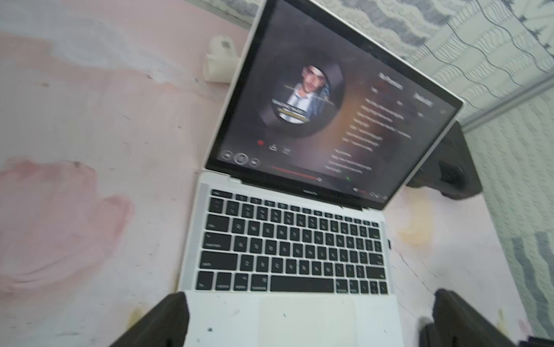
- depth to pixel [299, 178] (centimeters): 35.9
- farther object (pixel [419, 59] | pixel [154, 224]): pixel [419, 59]
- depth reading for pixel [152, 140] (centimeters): 32.0
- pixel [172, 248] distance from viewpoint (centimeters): 29.0
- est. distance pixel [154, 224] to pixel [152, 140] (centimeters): 9.1
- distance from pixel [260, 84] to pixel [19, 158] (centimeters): 22.1
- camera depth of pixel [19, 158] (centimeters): 26.4
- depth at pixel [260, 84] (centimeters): 27.2
